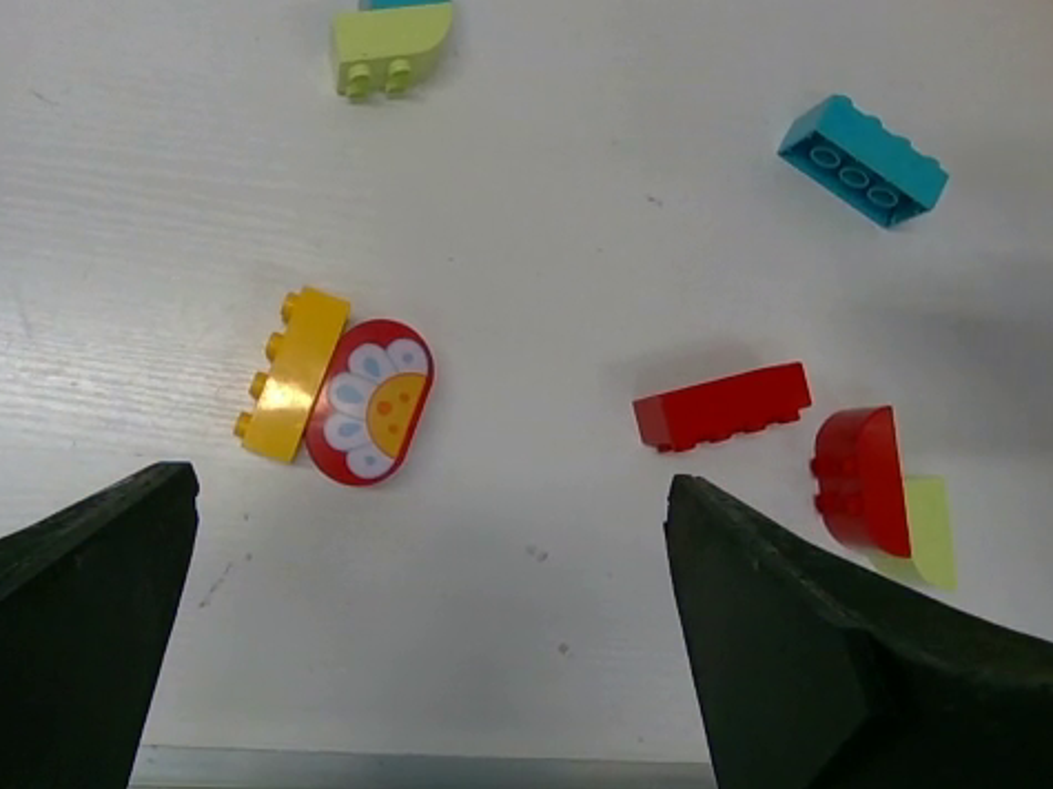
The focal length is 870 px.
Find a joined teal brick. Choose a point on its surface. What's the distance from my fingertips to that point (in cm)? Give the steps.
Where the fingertips would meet: pixel (425, 491), depth ~ 14.9 cm
Joined teal brick: pixel (839, 142), depth ~ 36.4 cm
Ahead = object depth - fingertip depth = 36.4 - 14.9 = 21.5 cm
Right of the fingertips ~ 16.5 cm
Down from the fingertips ~ -12.2 cm
Straight-line distance = sqrt(ahead**2 + right**2 + down**2) = sqrt(21.5**2 + 16.5**2 + (-12.2)**2) = 29.7 cm
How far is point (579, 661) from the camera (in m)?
0.36
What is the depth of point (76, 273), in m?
0.34
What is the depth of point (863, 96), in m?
0.40
